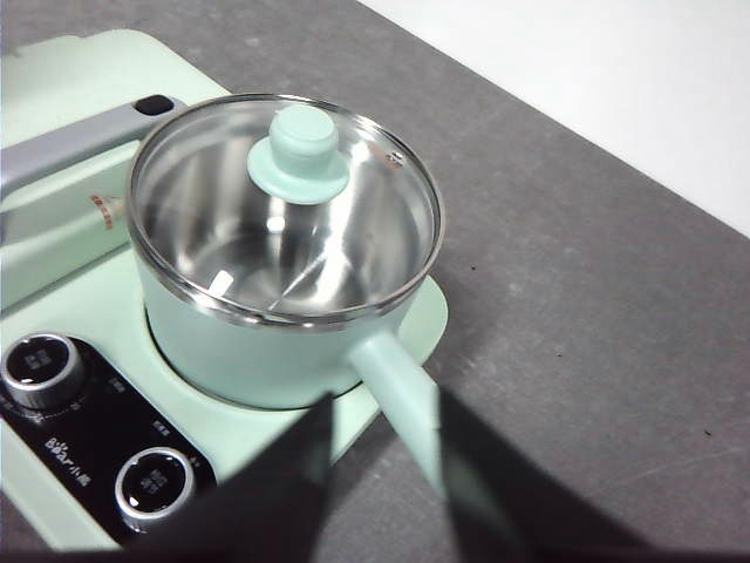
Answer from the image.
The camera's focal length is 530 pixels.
What distance is the mint-green knob from the robot's fingertips? Measure in inches. 5.8
The pot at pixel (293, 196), left of the hand or right of it? left
By how much should the gripper move forward to bring its tips level with the pot? Measure in inches. 5.4
My hand camera: how far up or down to the pot from my aim? Measure in inches. Positive means down. -0.8
